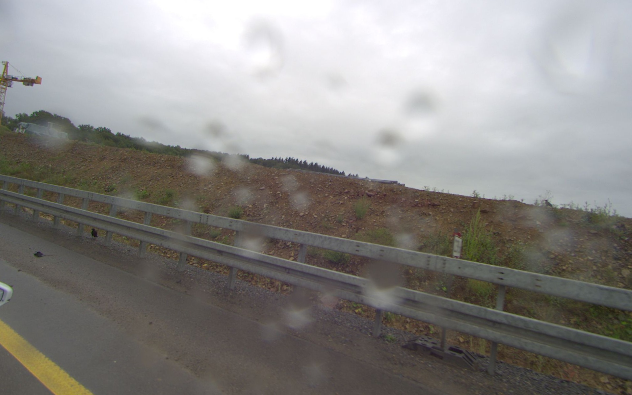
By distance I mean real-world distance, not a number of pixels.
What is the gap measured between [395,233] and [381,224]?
717mm

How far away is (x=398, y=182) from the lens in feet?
46.9

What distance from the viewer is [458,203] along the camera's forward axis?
1173 centimetres

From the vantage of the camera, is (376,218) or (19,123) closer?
(376,218)

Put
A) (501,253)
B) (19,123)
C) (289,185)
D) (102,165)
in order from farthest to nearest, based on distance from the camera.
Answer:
(19,123) → (102,165) → (289,185) → (501,253)

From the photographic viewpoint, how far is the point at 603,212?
9.79 m

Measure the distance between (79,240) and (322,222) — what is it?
730 centimetres

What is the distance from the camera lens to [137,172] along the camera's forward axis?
66.7ft

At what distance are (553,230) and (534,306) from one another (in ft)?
11.1

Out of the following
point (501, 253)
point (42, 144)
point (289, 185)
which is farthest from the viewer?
point (42, 144)

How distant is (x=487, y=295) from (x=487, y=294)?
0.10ft

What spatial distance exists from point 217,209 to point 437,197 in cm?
919

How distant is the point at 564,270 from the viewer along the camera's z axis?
8396mm

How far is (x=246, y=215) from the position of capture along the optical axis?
1294 cm

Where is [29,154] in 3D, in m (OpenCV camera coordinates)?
(-25.30, -4.42, 28.54)

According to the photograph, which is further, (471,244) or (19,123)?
(19,123)

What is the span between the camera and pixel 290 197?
46.4 ft

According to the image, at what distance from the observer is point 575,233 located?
30.5 ft

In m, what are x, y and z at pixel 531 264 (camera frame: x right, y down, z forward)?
(5.65, 1.48, 8.59)

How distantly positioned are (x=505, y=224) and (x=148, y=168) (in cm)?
1993

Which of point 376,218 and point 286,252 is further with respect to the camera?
point 376,218

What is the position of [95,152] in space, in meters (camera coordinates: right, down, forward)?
(-17.48, -4.11, 25.61)

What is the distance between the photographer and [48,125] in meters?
52.2
